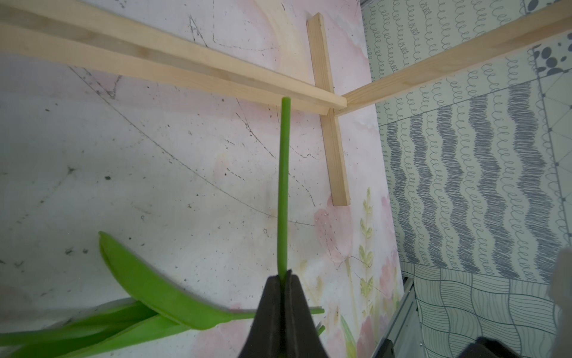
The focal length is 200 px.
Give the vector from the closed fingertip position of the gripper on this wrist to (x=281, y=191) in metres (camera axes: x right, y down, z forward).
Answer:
(0.000, -0.043, 0.002)

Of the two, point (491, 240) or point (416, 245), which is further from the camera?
point (416, 245)

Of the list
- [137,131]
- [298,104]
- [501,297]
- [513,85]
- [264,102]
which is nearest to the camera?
[137,131]

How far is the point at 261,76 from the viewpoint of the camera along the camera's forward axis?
16.9 cm

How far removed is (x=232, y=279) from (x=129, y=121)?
14.2cm

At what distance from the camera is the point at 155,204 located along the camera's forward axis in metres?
0.14

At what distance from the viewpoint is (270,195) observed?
0.22 meters

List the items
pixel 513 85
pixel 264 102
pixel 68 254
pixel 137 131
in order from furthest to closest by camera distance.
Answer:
pixel 513 85 → pixel 264 102 → pixel 137 131 → pixel 68 254

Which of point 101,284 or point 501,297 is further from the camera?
point 501,297

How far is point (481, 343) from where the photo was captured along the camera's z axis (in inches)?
5.09

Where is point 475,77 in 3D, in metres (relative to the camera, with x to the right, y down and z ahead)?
(0.410, -0.190, 0.423)

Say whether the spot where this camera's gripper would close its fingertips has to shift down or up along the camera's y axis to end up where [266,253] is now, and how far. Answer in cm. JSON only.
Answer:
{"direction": "down", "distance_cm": 2.6}

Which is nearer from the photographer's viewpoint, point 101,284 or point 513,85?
point 101,284

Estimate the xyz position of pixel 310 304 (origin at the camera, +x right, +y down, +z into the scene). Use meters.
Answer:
(0.036, 0.150, 0.247)

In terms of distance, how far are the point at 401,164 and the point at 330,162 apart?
13.26 inches

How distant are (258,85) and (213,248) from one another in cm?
13.6

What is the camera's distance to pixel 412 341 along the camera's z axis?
18.29 inches

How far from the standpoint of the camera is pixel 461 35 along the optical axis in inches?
17.09

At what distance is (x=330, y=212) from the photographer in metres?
0.30

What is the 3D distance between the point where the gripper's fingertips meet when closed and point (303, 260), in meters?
0.16

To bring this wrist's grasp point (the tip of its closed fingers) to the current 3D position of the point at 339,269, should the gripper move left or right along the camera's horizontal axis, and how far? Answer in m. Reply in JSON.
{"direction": "right", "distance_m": 0.086}

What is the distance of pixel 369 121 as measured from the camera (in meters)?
0.45

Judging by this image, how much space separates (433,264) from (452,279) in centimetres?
4.4

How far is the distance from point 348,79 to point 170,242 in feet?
1.31

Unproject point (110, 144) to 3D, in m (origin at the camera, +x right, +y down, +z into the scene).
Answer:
(-0.111, -0.018, 0.130)

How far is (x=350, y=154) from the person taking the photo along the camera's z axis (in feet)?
1.21

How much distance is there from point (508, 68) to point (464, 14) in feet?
0.47
